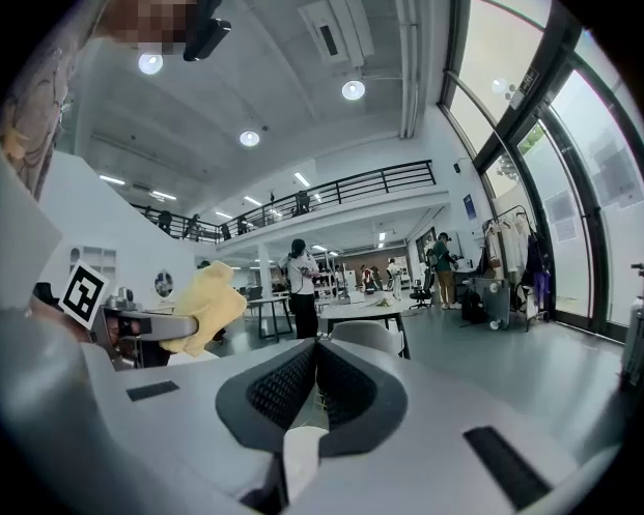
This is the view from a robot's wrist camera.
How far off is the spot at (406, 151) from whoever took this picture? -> 372.7cm
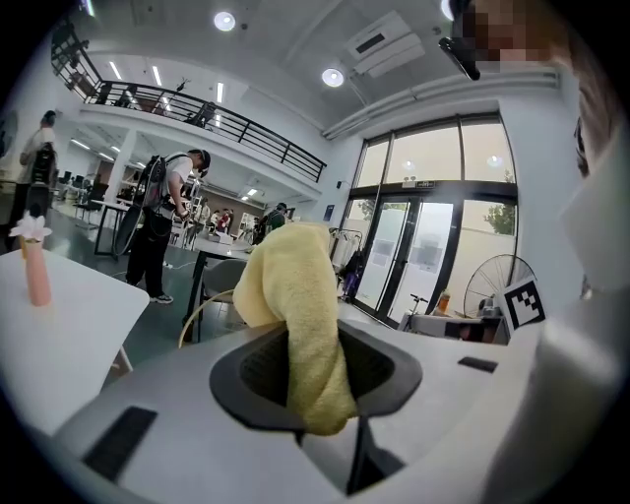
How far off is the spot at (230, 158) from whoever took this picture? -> 292.3cm
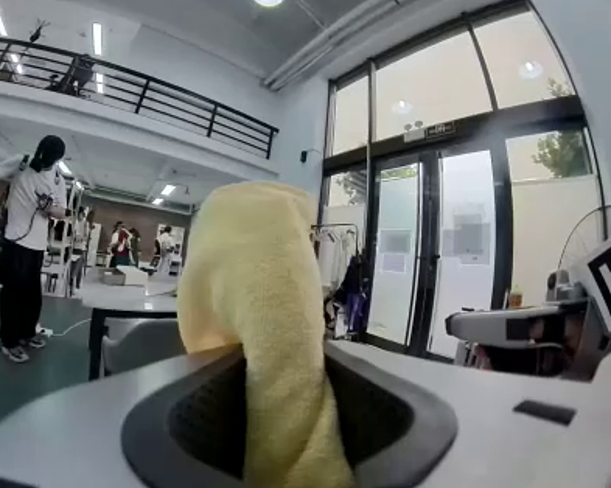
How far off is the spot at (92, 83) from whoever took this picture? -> 229.3cm
